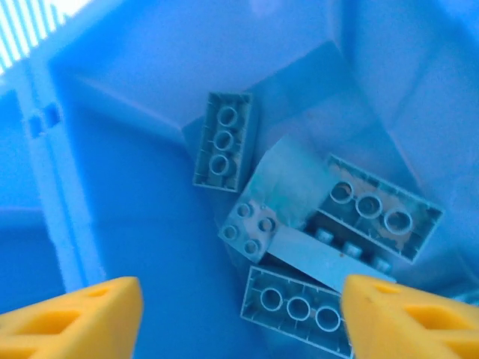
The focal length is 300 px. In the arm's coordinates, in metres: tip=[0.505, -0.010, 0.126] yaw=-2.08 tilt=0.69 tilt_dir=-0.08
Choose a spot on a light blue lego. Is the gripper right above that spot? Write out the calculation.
Light blue lego: at (228, 134)
Going straight down, the gripper lands at: (284, 264)
Offset right in the picture ≈ -0.036 m
Offset up in the picture ≈ 0.081 m
Picture right, in the arm's axes = (cos(yaw), sin(yaw)) = (cos(-2.08), sin(-2.08)) = (-0.487, -0.873)
Picture up, in the arm's axes = (-sin(yaw), cos(yaw)) = (0.873, -0.487)
Move = offset right × picture right + offset up × picture up = -0.036 × (-0.487, -0.873) + 0.081 × (0.873, -0.487) = (0.088, -0.008) m
Goal = tip + move = (0.505, -0.010) + (0.088, -0.008) = (0.593, -0.018) m
Distance to move = √(0.088² + (-0.008)²) = 0.088 m
Lined up (within 0.02 m)? 0.088 ≥ 0.02, so no
